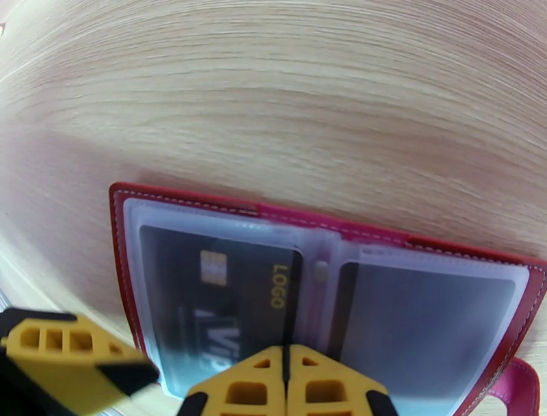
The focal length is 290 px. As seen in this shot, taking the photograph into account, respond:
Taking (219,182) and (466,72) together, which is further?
(219,182)

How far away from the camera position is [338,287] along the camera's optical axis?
7.7 cm

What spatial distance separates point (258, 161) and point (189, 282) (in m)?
0.045

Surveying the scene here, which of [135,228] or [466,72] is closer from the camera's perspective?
[466,72]

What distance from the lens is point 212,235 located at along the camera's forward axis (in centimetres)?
8.3

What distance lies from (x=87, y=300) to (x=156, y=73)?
0.417 feet

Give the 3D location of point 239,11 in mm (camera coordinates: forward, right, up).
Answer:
(70, -13, 62)

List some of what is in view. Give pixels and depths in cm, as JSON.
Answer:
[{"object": "dark credit card", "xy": [225, 301], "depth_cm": 8.7}, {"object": "dark-red card holder", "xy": [120, 226], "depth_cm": 9.3}]

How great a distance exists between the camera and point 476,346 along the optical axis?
7.0 cm

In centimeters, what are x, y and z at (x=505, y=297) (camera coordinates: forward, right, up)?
(6.4, 6.9, -2.5)

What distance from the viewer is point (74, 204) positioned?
0.111 meters

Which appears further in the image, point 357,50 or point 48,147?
point 48,147

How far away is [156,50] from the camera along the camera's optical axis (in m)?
0.080

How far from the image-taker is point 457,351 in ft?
0.237

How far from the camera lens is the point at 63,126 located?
0.103 metres

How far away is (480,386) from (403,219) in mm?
79

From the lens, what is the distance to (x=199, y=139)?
8.4 cm

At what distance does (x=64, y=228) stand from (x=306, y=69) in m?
0.141
